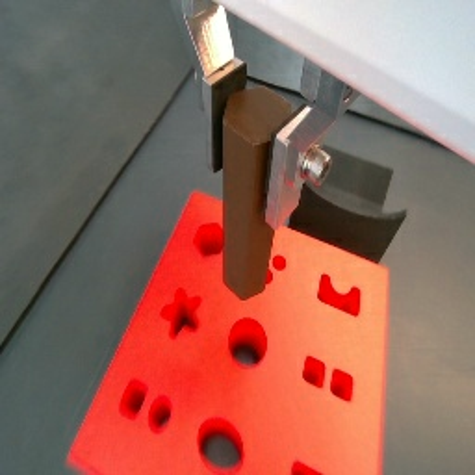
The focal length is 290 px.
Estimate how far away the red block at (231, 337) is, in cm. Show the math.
Physical span ≈ 24.5 cm
Edge pixels: (126, 333), (387, 343)
Apparent span = √((387 − 126)² + (343 − 333)²) = 261 px
Depth = focal length × physical span / apparent span = 290 × 24.5 / 261 = 27.2 cm
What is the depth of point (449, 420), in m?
0.289
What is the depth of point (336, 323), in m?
0.280
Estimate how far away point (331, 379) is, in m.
0.256
